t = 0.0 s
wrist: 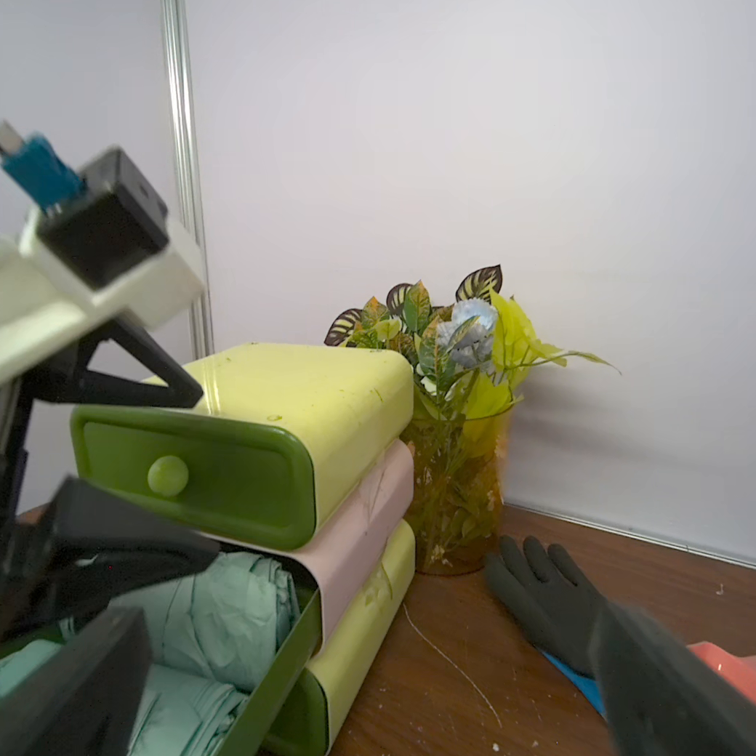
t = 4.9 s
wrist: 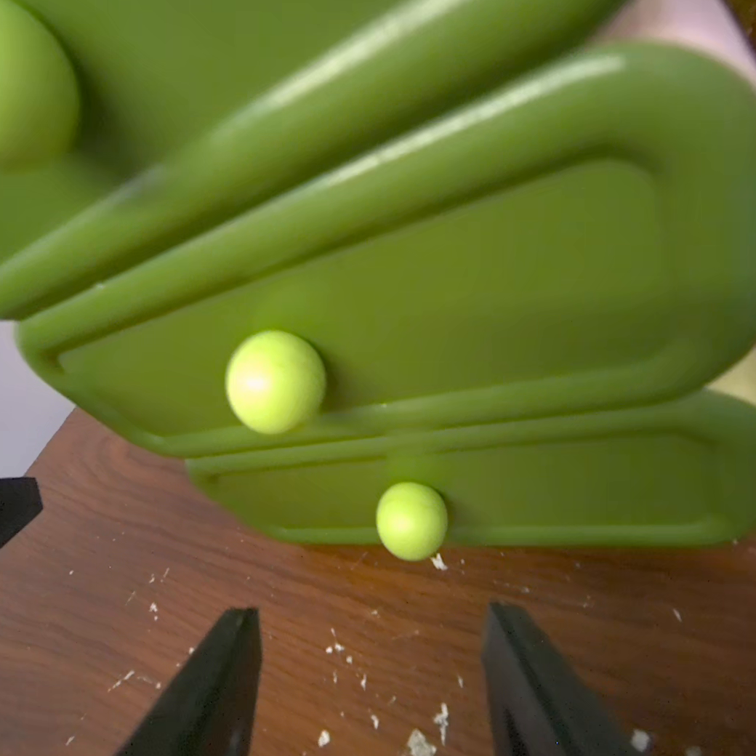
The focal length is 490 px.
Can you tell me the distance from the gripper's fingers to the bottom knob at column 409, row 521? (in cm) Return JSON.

{"result_cm": 6.3}

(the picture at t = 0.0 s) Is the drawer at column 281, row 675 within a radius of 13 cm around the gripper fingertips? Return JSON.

{"result": false}

